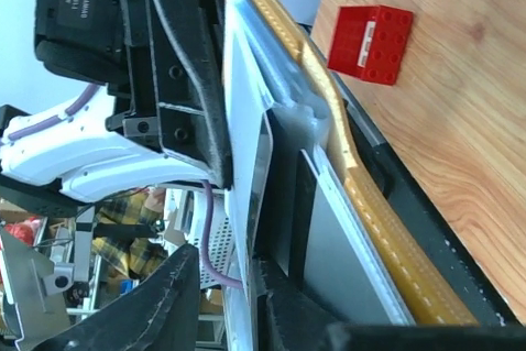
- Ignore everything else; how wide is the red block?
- Roughly 6.5 cm.
